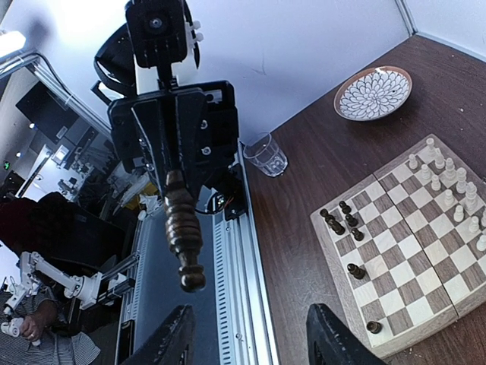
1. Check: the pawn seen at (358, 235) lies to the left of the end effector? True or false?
false
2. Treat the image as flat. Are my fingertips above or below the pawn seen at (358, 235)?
below
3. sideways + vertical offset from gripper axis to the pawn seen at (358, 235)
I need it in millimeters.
right by 174 and down by 142
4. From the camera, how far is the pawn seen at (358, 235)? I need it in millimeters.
375
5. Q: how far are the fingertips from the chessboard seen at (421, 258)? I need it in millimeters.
319
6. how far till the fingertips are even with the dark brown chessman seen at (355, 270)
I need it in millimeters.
188
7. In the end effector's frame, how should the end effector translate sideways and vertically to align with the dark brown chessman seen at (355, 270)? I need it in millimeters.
right by 151 and down by 161
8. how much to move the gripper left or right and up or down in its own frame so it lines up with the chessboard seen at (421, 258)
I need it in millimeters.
right by 241 and down by 131
